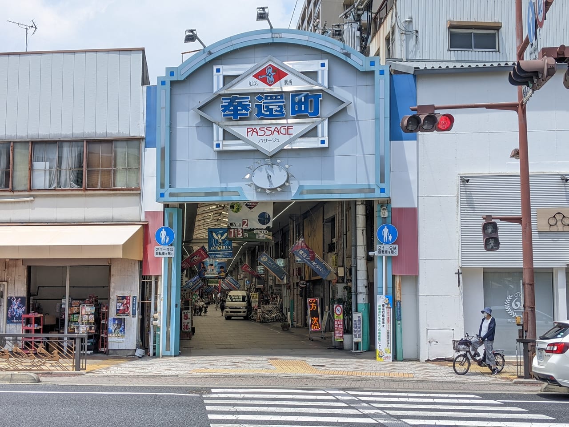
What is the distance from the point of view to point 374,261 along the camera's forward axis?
67.4ft

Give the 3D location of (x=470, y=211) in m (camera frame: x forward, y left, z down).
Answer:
(18.75, -5.40, -0.06)

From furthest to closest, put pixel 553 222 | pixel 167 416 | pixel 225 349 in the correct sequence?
pixel 225 349, pixel 553 222, pixel 167 416

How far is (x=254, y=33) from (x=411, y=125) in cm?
684

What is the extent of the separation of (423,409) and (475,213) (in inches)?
349

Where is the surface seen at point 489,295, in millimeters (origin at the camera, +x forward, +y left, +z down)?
(19062, -6057, 2427)

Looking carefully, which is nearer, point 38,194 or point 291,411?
point 291,411

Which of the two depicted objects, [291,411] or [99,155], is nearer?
[291,411]

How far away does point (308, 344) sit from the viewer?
2489 centimetres

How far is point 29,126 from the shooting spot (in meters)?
20.7

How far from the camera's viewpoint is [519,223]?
1631 centimetres

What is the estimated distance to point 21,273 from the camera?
20625mm

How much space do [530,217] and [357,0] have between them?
20.7 metres

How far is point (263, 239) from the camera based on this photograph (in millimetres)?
25344

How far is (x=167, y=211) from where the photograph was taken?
19719 mm

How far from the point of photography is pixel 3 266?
814 inches

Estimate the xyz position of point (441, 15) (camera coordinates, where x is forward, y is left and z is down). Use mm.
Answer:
(26828, -6525, -8247)

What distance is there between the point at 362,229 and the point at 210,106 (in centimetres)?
641

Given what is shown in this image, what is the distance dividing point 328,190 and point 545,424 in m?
10.1

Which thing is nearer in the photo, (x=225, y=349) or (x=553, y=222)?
(x=553, y=222)

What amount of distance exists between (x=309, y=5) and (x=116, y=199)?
34.6 metres

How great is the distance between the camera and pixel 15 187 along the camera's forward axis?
2075 cm

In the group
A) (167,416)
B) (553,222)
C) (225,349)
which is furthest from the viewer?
(225,349)
